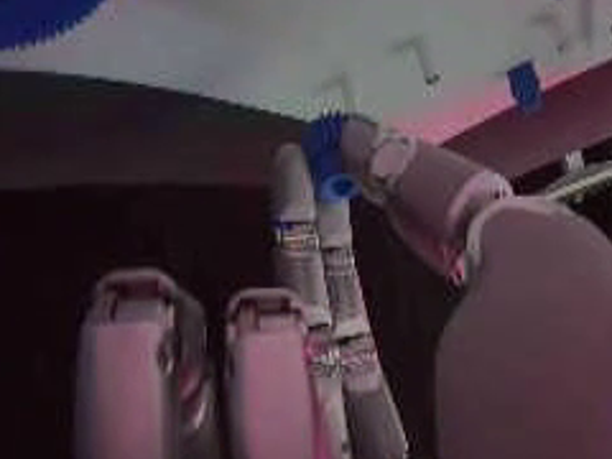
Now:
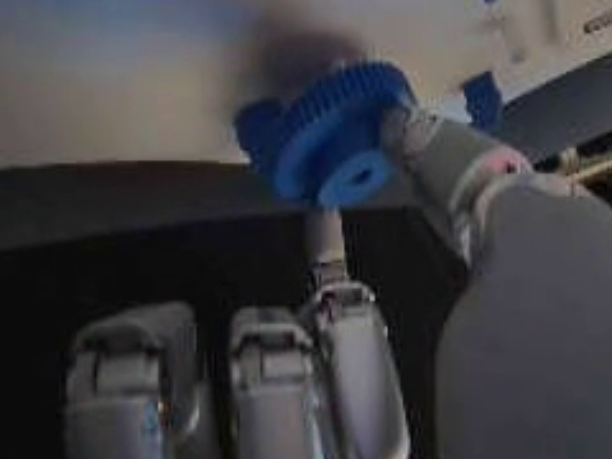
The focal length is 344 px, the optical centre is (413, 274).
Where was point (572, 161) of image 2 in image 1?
[578, 167]
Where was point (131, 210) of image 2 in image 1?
[198, 166]
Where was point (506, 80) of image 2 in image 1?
[547, 68]
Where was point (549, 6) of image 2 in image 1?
[587, 8]
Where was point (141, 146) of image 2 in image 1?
[242, 90]
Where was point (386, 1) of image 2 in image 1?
out of view
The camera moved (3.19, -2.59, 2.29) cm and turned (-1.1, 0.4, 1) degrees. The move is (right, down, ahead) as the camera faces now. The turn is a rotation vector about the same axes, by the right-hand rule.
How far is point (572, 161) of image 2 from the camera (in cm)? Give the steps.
In image 1: (578, 167)
Lens distortion: too large to triangulate
Depth by eye ≈ 140.0 cm
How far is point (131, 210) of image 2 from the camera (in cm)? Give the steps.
In image 1: (198, 166)
Lens distortion: too large to triangulate
Depth by eye ≈ 16.8 cm
